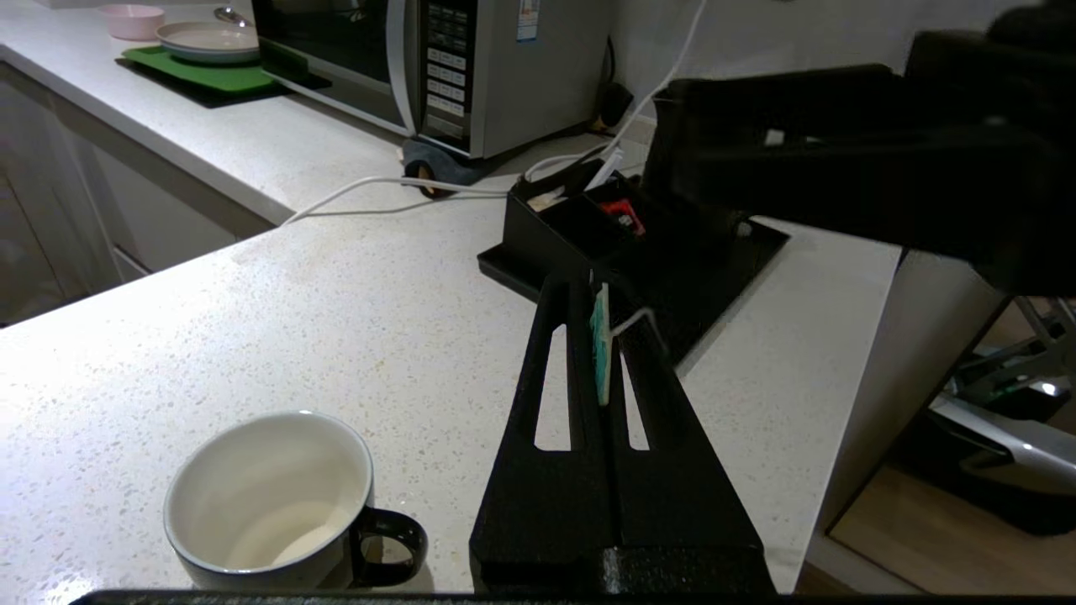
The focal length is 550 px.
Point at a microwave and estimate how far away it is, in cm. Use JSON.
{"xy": [468, 74], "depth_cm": 67.6}
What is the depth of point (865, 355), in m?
0.54
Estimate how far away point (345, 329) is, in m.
0.50
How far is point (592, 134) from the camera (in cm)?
97.9
